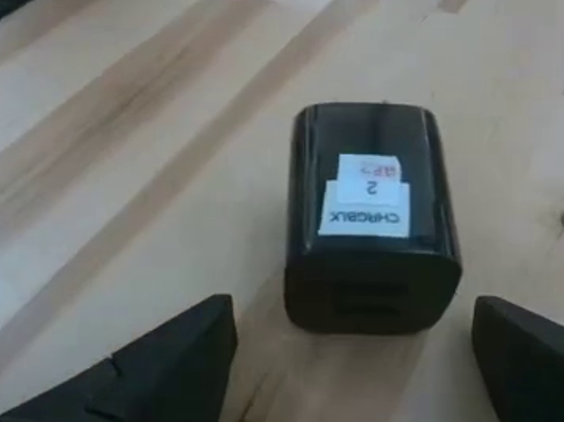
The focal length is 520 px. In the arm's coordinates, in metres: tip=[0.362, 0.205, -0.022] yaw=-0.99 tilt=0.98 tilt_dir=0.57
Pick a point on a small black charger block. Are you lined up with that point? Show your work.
Small black charger block: at (372, 273)
Going straight down, the gripper lands at: (357, 315)
Error right in the picture ~ 0.000 m
Error up in the picture ~ -0.002 m
Picture right, in the arm's axes = (cos(yaw), sin(yaw)) = (cos(-0.99), sin(-0.99)) = (0.549, -0.836)
Picture up, in the arm's axes = (-sin(yaw), cos(yaw)) = (0.836, 0.549)
Move = error right * picture right + error up * picture up = 0.000 * (0.549, -0.836) + (-0.002) * (0.836, 0.549) = (-0.002, -0.001) m
New position = tip + move = (0.362, 0.205) + (-0.002, -0.001) = (0.360, 0.204) m
Length of the move = sqrt((-0.002)**2 + (-0.001)**2) = 0.002 m
Lined up (within 0.02 m)? 0.002 < 0.02, so yes
